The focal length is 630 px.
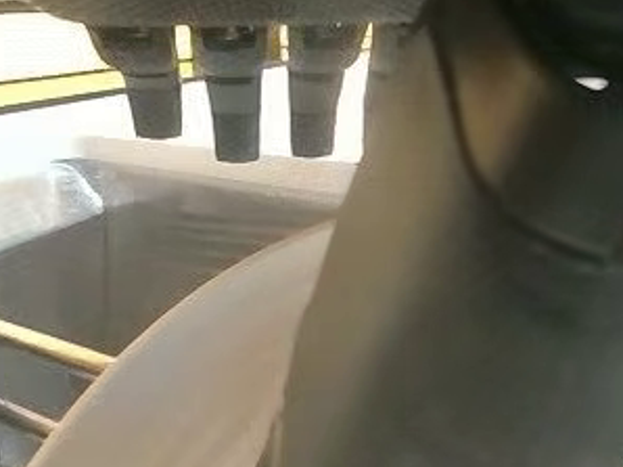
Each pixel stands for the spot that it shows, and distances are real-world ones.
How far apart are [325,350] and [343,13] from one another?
4.1cm

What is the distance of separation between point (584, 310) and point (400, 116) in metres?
0.03

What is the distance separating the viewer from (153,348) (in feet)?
0.43

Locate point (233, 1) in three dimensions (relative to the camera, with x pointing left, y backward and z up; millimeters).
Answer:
(9, -73, 27)

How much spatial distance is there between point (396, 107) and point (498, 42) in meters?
0.01

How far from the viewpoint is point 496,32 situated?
0.05 metres

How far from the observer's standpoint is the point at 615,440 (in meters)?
0.07

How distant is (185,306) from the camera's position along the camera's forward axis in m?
0.13

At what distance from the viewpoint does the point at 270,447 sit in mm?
106

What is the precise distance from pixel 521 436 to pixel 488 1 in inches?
1.68

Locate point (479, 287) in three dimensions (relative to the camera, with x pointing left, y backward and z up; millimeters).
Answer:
(-15, -60, -5)

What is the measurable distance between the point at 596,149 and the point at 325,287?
0.123 ft

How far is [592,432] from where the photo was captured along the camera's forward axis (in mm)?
66

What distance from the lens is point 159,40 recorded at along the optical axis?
0.11 m

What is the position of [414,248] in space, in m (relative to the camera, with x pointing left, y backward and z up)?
(-0.010, -0.062, -0.001)

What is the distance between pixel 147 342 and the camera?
13.2cm

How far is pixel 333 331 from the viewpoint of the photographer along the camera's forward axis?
7.7cm
